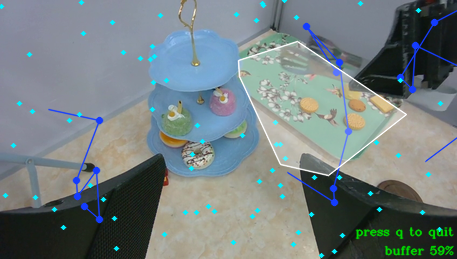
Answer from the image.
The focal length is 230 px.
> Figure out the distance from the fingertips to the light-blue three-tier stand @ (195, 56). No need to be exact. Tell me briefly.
Estimated at 29 cm.
